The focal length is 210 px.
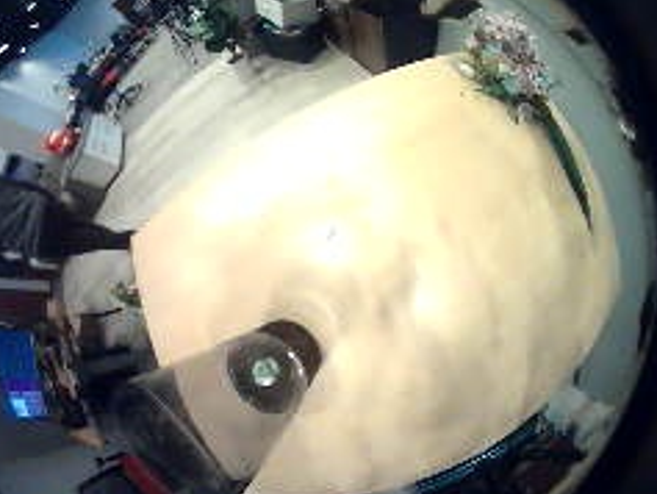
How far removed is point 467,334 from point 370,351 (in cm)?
15.2

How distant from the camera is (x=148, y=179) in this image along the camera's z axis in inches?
53.53

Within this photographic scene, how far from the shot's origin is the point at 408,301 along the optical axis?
0.971 ft

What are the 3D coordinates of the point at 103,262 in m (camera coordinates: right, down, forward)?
(-2.218, 0.150, 1.313)

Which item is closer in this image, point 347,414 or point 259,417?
point 259,417

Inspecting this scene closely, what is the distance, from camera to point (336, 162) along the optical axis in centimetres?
34.3

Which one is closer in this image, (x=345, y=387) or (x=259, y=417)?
(x=259, y=417)

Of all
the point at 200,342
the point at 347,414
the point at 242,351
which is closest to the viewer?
the point at 242,351

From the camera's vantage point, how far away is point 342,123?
1.159ft

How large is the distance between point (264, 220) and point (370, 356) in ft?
0.916

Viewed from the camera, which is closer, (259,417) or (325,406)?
(259,417)

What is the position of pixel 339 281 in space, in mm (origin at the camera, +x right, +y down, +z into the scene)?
(18, 52, 314)

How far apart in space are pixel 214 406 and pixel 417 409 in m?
0.313

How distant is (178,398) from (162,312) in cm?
38.8

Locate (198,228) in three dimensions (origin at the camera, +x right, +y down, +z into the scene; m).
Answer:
(-0.261, -0.038, 0.366)

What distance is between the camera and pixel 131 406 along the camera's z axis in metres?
0.065

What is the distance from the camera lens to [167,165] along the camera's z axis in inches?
52.52

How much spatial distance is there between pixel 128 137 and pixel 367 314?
3.029m

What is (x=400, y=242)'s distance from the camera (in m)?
0.310

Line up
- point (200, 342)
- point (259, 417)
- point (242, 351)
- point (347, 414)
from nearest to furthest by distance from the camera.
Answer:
point (259, 417)
point (242, 351)
point (347, 414)
point (200, 342)

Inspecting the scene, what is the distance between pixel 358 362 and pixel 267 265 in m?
0.212

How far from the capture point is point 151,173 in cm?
136.2

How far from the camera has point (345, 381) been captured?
0.949 ft
